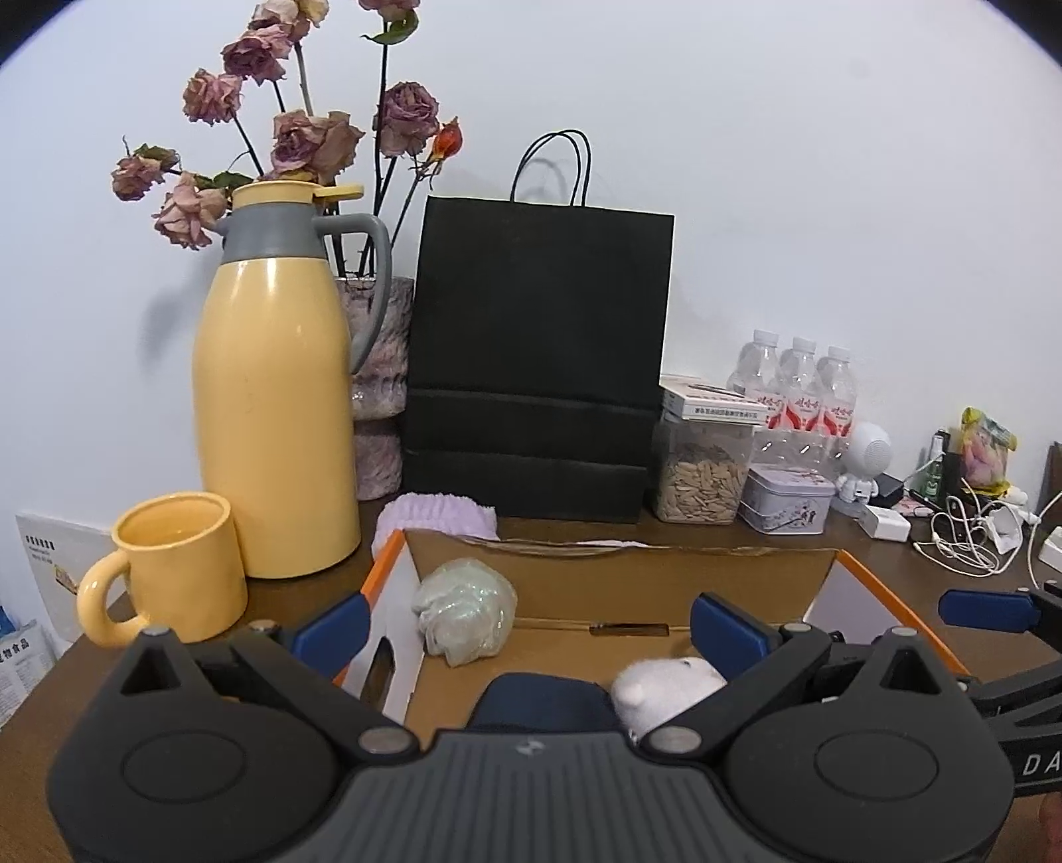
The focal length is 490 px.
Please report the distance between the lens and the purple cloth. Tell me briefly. Around 0.381 m.
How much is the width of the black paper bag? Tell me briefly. I'd put it at 0.248 m.
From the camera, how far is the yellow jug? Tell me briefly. It's roughly 0.309 m from the lens.
